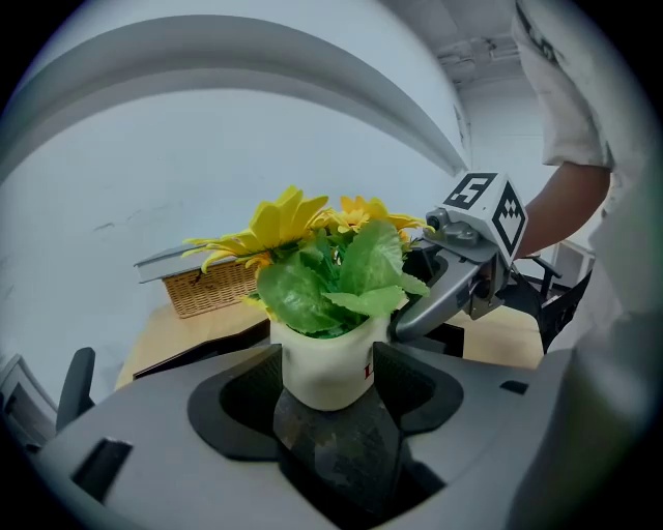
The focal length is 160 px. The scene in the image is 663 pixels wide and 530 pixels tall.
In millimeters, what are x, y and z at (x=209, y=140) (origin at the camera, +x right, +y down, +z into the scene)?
(-299, -313, 266)

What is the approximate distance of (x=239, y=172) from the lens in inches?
13.35

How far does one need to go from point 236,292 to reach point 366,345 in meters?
0.286

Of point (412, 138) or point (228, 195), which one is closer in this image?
point (228, 195)

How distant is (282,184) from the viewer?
418 millimetres

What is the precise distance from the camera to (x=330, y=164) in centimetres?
49.7

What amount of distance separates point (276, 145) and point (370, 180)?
16.74 inches

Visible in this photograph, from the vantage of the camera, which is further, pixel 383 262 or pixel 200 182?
pixel 200 182

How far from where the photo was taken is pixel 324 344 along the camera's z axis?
0.083 meters

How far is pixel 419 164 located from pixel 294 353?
124.6 cm

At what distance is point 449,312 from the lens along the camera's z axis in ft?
0.333

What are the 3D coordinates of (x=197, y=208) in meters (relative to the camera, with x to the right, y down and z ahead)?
(-0.323, -0.140, 0.300)

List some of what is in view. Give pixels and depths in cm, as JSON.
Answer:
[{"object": "white pot", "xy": [323, 365], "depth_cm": 8.4}]

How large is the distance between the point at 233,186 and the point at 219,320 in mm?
323

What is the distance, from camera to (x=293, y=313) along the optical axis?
85 millimetres

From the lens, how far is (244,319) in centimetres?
24.5

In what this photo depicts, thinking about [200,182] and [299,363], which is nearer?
[299,363]

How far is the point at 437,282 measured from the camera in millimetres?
110
